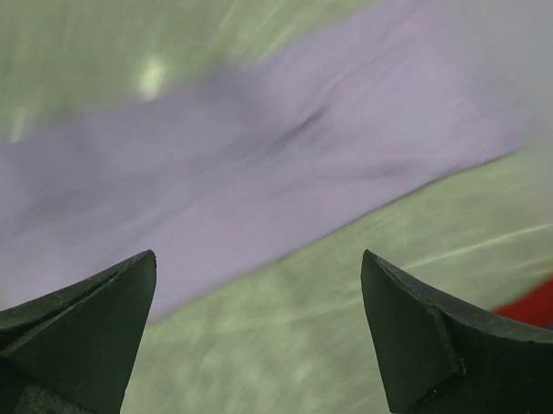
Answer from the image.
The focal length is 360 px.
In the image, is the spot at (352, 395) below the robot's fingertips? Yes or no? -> yes
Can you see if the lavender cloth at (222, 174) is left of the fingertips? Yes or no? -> yes
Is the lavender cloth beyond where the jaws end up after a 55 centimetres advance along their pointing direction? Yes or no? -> no
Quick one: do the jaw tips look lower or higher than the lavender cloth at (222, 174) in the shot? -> lower
